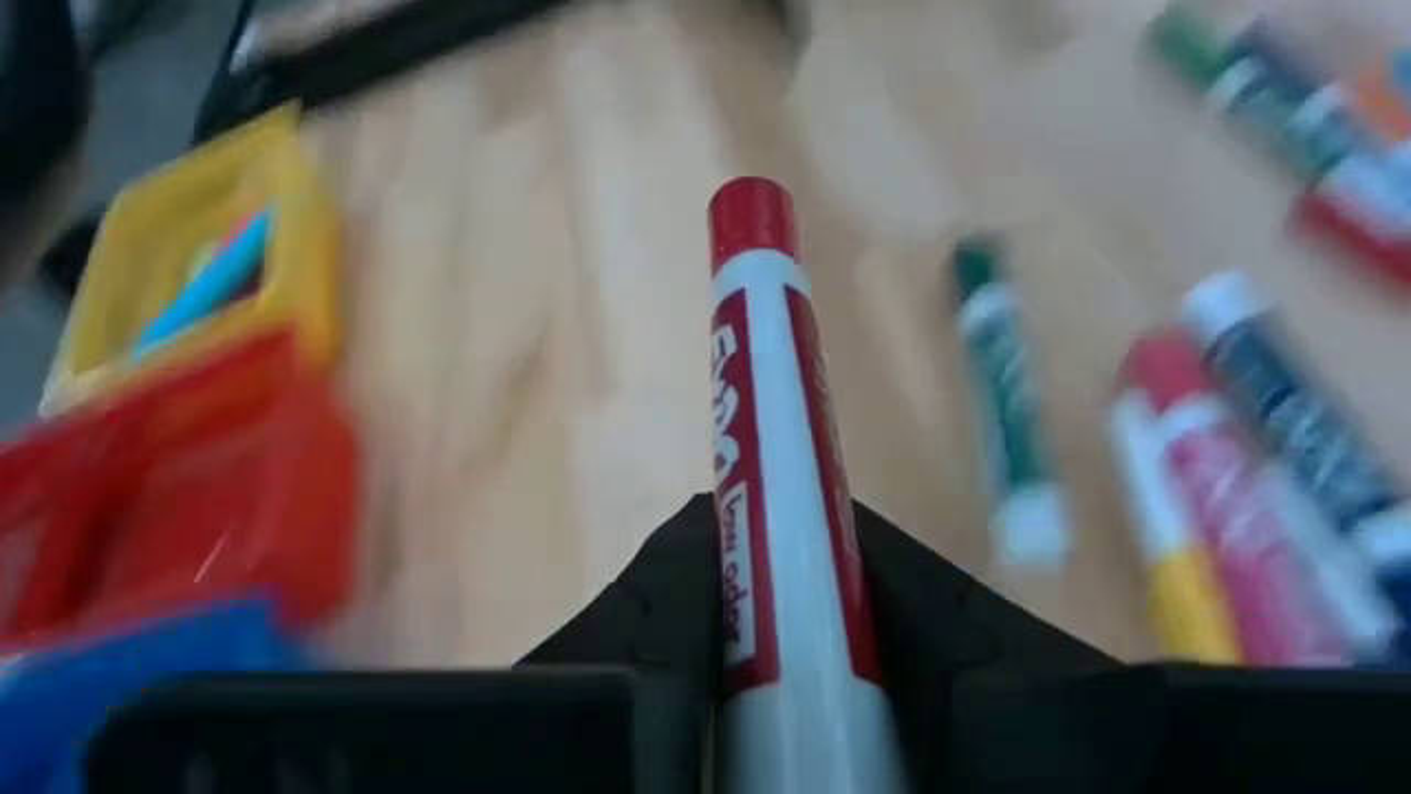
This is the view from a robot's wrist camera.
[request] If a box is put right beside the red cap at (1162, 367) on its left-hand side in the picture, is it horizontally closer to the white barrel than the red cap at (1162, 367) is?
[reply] yes
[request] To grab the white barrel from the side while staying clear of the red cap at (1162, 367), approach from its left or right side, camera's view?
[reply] left
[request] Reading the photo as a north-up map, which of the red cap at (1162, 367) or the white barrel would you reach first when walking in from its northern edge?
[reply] the red cap
